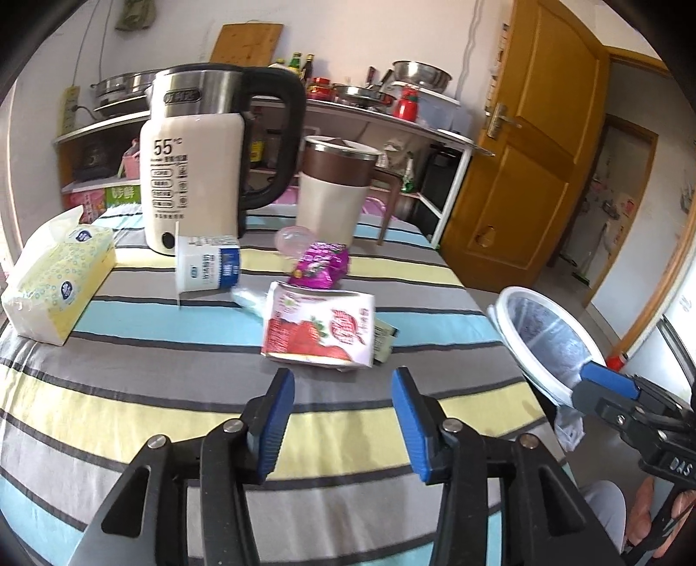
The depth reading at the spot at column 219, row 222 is 27.7 cm.
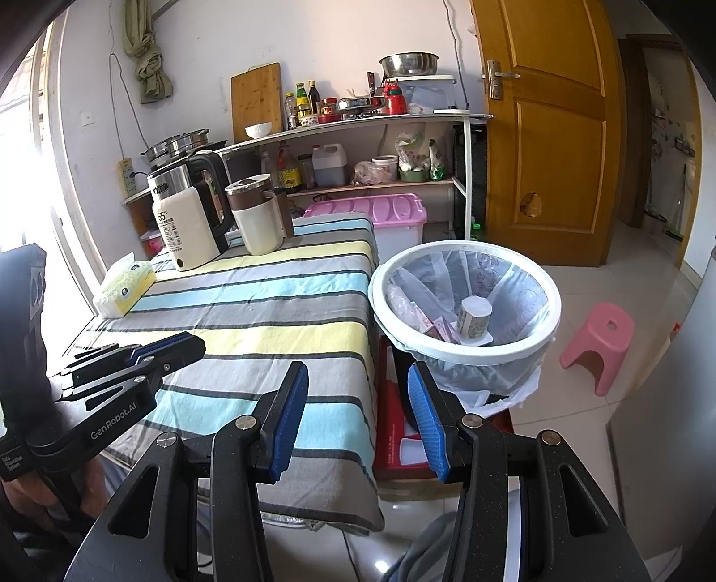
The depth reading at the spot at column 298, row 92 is 108.8 cm.
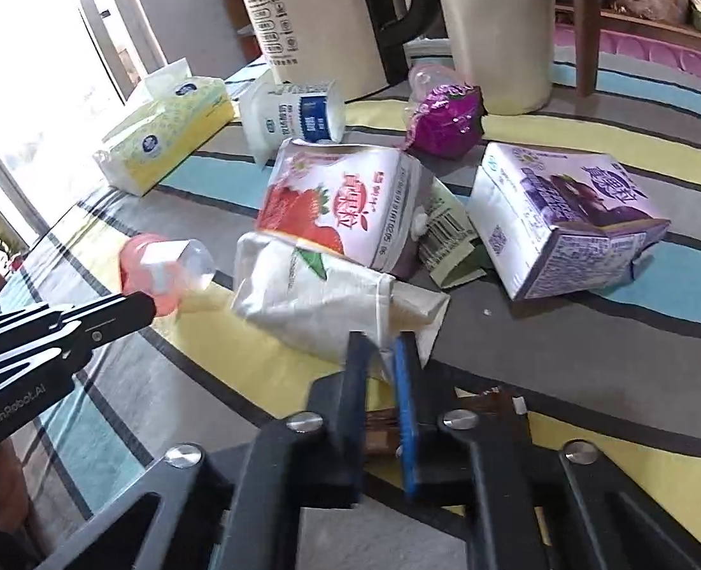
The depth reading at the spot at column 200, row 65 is 116.6 cm.
